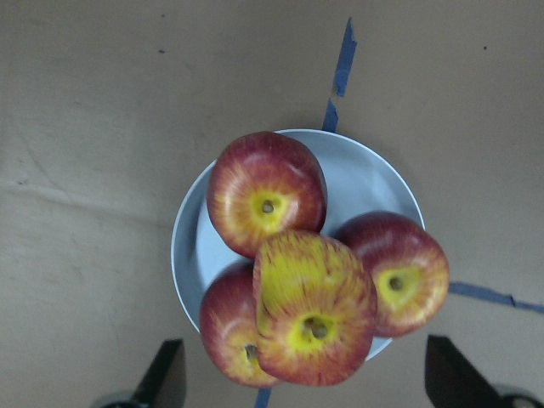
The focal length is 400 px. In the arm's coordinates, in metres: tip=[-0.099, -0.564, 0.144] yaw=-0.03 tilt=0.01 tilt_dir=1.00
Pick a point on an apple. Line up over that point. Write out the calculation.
Apple: pixel (267, 189)
Going straight down, the gripper lands at: (299, 329)
Offset right in the picture: about -0.015 m
Offset up in the picture: about 0.060 m
Picture right, in the arm's axes = (cos(yaw), sin(yaw)) = (cos(-0.03), sin(-0.03)) = (1.000, -0.030)
Picture up, in the arm's axes = (-sin(yaw), cos(yaw)) = (0.030, 1.000)
Move = offset right * picture right + offset up * picture up = -0.015 * (1.000, -0.030) + 0.060 * (0.030, 1.000) = (-0.013, 0.060) m
New position = tip + move = (-0.099, -0.564) + (-0.013, 0.060) = (-0.112, -0.504) m
Length of the move = sqrt((-0.013)^2 + 0.060^2) = 0.061 m
Lined up to begin with (within 0.02 m)? 0.061 >= 0.02, so no
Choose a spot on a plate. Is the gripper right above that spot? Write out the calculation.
Plate: pixel (363, 183)
Going straight down, the gripper lands at: (299, 329)
Offset right in the picture: about 0.054 m
Offset up in the picture: about 0.059 m
Picture right, in the arm's axes = (cos(yaw), sin(yaw)) = (cos(-0.03), sin(-0.03)) = (1.000, -0.030)
Picture up, in the arm's axes = (-sin(yaw), cos(yaw)) = (0.030, 1.000)
Move = offset right * picture right + offset up * picture up = 0.054 * (1.000, -0.030) + 0.059 * (0.030, 1.000) = (0.056, 0.057) m
New position = tip + move = (-0.099, -0.564) + (0.056, 0.057) = (-0.043, -0.507) m
Length of the move = sqrt(0.056^2 + 0.057^2) = 0.080 m
Lined up (within 0.02 m)? 0.080 >= 0.02, so no
